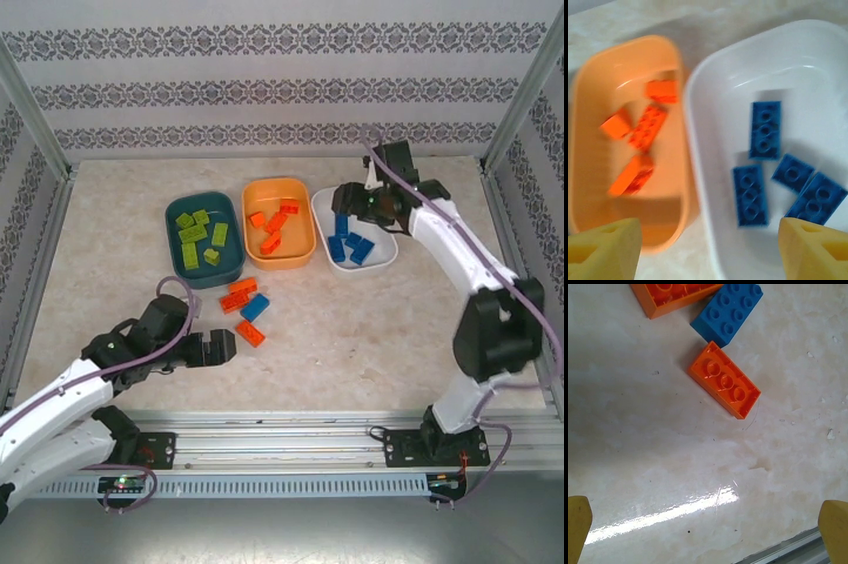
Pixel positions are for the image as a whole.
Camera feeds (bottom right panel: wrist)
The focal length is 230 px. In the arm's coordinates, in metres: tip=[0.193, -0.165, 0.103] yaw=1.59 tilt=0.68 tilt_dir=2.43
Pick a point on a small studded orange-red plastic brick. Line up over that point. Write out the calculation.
Small studded orange-red plastic brick: at (725, 387)
Going straight down, the gripper lands at: (647, 474)
Gap right in the image ≈ 0.060 m
Gap up in the image ≈ 0.069 m
Image right, in the arm's axes = (cos(yaw), sin(yaw)) = (cos(1.59), sin(1.59)) = (-0.019, 1.000)
Image up, in the arm's axes = (-sin(yaw), cos(yaw)) = (-1.000, -0.019)
Move = gap right × image right + gap up × image up = 0.060 × (-0.019, 1.000) + 0.069 × (-1.000, -0.019) = (-0.070, 0.059) m
New position = tip + move = (0.193, -0.165) + (-0.070, 0.059) = (0.123, -0.106) m
Length of the move = √((-0.070)² + 0.059²) = 0.092 m
Lined up before the move (within 0.02 m)? 0.092 ≥ 0.02, so no
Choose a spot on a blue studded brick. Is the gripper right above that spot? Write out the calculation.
Blue studded brick: at (727, 312)
Going straight down, the gripper lands at: (647, 474)
Gap right in the image ≈ 0.056 m
Gap up in the image ≈ 0.128 m
Image right, in the arm's axes = (cos(yaw), sin(yaw)) = (cos(1.59), sin(1.59)) = (-0.019, 1.000)
Image up, in the arm's axes = (-sin(yaw), cos(yaw)) = (-1.000, -0.019)
Move = gap right × image right + gap up × image up = 0.056 × (-0.019, 1.000) + 0.128 × (-1.000, -0.019) = (-0.129, 0.054) m
New position = tip + move = (0.193, -0.165) + (-0.129, 0.054) = (0.064, -0.111) m
Length of the move = √((-0.129)² + 0.054²) = 0.140 m
Lined up (within 0.02 m)? 0.140 ≥ 0.02, so no
